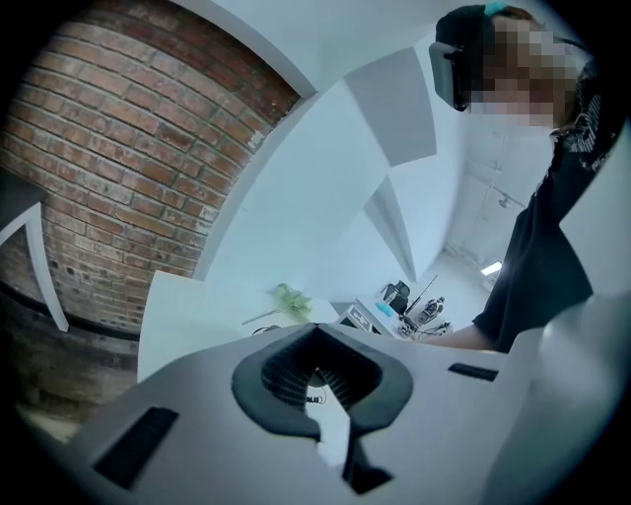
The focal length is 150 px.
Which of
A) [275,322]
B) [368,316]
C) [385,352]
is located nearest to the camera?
[385,352]

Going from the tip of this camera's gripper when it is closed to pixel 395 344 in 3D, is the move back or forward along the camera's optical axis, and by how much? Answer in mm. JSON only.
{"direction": "back", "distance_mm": 45}

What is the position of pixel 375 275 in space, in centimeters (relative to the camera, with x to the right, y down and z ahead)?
(73.5, 29.4, 177.8)

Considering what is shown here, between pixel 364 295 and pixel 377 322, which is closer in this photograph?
pixel 377 322

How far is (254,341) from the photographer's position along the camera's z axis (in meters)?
0.072

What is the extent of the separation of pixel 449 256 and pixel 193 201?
593.9 centimetres

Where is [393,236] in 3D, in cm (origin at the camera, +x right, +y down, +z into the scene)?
(79.2, -16.3, 141.8)

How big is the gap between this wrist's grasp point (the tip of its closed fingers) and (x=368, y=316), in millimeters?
1305

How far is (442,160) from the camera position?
2.908 ft

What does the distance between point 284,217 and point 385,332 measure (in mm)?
1212

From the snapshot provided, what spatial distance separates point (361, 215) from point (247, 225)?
2.501 feet

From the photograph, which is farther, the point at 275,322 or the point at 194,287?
the point at 275,322

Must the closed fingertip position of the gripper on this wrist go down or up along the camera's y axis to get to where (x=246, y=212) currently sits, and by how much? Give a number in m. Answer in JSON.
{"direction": "up", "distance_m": 0.157}

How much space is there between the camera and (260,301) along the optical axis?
1.664 feet

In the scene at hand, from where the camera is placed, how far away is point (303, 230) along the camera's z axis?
1.642 feet

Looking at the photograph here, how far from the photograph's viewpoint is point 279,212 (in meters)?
0.415

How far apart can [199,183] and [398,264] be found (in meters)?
2.475

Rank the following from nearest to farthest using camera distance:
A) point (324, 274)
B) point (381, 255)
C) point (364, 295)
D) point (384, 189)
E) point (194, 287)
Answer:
1. point (194, 287)
2. point (384, 189)
3. point (324, 274)
4. point (381, 255)
5. point (364, 295)

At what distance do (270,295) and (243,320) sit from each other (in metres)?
0.187

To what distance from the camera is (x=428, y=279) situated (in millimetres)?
4064

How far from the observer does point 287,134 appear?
0.304 metres

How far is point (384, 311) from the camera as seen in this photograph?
1482 millimetres

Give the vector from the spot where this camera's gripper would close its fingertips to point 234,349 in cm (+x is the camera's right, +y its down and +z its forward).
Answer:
(-5.0, -0.4, -4.8)

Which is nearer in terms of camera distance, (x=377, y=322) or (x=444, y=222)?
(x=377, y=322)

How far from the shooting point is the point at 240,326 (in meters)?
0.362

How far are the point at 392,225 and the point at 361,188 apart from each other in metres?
0.873

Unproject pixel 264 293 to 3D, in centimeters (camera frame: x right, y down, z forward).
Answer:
(-20.4, 16.3, 56.0)
